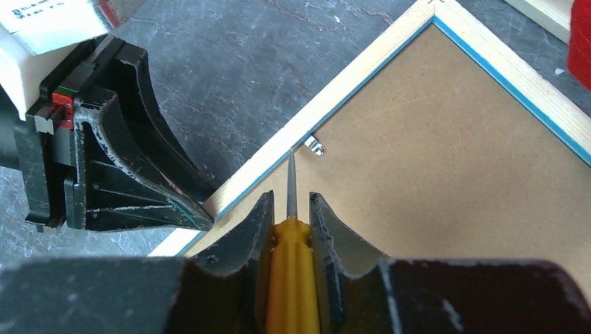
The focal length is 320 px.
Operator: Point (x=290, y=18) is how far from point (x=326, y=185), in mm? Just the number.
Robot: 132
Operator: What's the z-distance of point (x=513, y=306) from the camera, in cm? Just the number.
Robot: 3.1
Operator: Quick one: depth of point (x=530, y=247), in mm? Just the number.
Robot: 195
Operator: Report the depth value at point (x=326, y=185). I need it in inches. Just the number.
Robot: 9.0
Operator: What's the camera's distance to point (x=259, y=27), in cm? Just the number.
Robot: 25.3
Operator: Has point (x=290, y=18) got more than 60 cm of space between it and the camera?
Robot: nope
